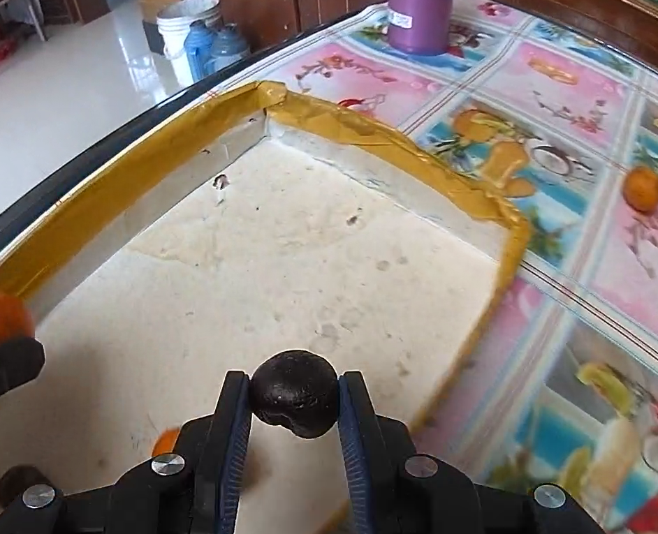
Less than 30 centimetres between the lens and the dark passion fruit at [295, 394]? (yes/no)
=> Yes.
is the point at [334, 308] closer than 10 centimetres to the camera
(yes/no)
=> No.
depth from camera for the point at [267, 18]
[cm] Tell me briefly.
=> I'd estimate 136.2 centimetres.
